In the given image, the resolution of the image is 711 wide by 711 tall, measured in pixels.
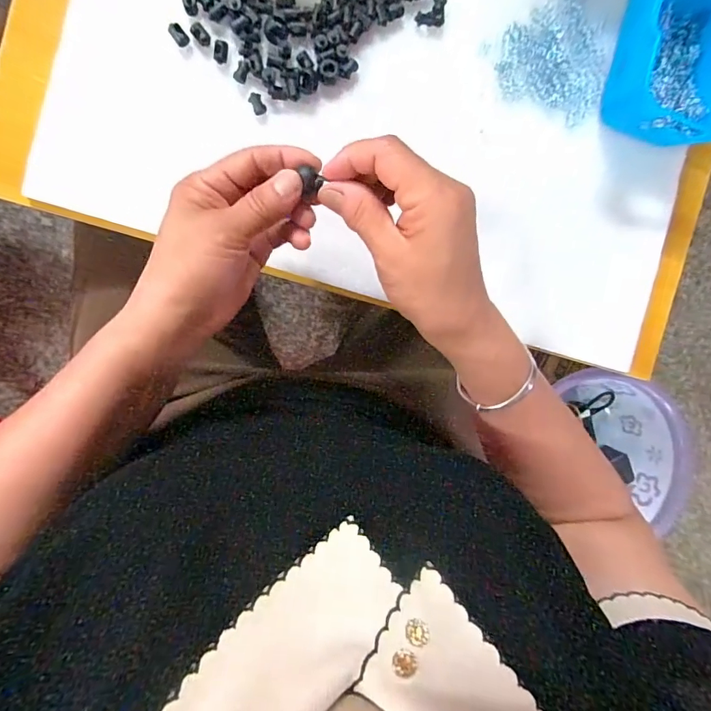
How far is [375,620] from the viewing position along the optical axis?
0.178m

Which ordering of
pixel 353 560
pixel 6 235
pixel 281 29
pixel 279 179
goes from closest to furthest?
pixel 353 560 < pixel 279 179 < pixel 281 29 < pixel 6 235

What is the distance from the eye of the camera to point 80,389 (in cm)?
24.9

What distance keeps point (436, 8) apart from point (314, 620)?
0.412 m

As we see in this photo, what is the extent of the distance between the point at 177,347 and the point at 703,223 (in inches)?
47.39

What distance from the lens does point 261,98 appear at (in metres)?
0.313

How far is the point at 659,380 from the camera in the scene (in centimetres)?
102.4

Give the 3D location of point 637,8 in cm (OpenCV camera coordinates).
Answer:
(23.4, -28.9, 32.8)

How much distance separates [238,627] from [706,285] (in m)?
1.187

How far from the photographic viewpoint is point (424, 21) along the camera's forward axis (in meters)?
0.322

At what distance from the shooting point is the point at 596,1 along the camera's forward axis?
1.127 ft

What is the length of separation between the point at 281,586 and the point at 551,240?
0.349m

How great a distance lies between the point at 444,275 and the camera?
22.0cm

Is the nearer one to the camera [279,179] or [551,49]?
[279,179]

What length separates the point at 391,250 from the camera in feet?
0.741

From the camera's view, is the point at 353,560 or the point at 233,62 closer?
the point at 353,560

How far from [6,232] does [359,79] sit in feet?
2.514

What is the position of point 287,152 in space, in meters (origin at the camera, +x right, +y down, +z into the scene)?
(-0.040, -0.121, 0.246)

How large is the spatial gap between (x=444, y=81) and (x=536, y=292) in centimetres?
19.9

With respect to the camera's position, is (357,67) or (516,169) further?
(516,169)

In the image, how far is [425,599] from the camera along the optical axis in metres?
0.187

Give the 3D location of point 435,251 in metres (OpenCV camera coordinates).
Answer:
(0.041, -0.054, 0.215)

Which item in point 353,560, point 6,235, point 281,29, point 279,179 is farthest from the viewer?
point 6,235
